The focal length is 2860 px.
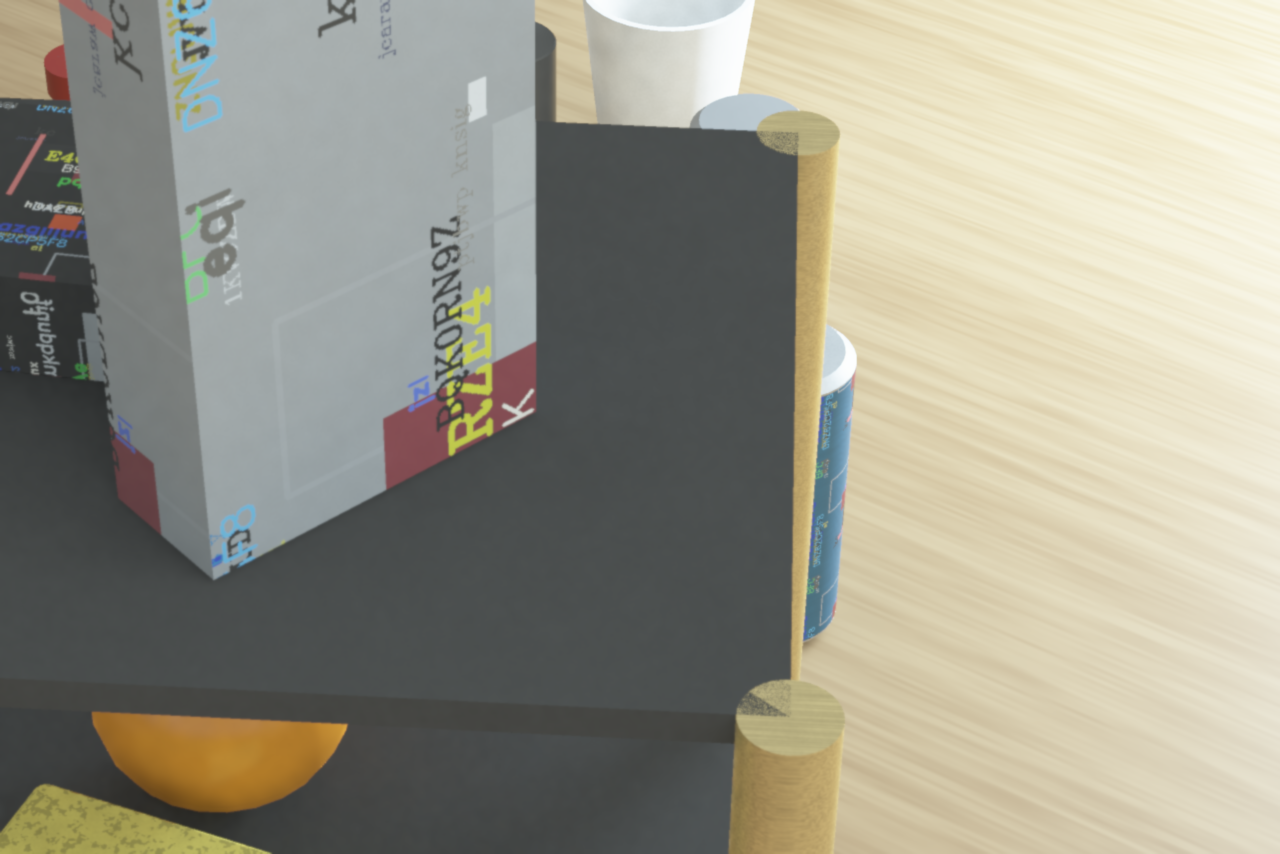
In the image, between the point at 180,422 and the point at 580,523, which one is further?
the point at 580,523

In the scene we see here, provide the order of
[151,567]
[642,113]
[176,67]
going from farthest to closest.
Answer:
[642,113] → [151,567] → [176,67]

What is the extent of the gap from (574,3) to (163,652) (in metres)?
1.014

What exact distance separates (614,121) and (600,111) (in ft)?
0.040

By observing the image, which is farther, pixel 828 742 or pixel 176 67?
pixel 828 742

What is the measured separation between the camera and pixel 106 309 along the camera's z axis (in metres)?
0.587

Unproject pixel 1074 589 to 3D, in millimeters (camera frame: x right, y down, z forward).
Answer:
(180, 67, 1187)

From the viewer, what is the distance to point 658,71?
134.0cm

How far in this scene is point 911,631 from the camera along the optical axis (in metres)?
1.164

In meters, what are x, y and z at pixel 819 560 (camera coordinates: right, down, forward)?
(0.071, 0.053, 1.128)

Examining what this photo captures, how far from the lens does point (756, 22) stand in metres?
1.546

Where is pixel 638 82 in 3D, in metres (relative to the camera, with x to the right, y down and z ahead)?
(-0.001, -0.162, 1.348)

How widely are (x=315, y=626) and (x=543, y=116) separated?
82.4 cm

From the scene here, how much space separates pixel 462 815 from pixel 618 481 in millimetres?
208

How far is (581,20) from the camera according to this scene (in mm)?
1544

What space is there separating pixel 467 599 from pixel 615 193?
0.157m

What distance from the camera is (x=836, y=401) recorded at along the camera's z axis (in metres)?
1.081

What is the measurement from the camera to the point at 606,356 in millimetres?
667

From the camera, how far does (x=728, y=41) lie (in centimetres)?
134.2

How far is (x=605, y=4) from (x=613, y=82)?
0.050 meters

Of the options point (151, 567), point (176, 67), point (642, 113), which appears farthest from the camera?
point (642, 113)

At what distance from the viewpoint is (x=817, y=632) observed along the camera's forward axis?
115.4 cm
